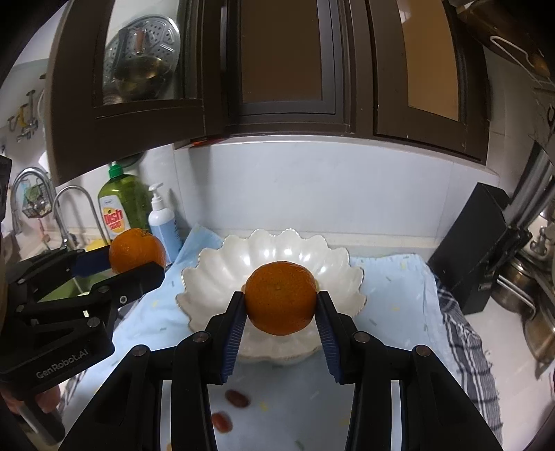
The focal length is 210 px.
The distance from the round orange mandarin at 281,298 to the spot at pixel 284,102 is 0.499 m.
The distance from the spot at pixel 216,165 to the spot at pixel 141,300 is 0.307 m.
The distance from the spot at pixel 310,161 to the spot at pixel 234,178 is 0.152 m.
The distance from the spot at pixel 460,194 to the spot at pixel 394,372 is 0.493 m.
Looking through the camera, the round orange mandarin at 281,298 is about 0.108 m away.
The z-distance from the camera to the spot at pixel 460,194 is 0.353 m.
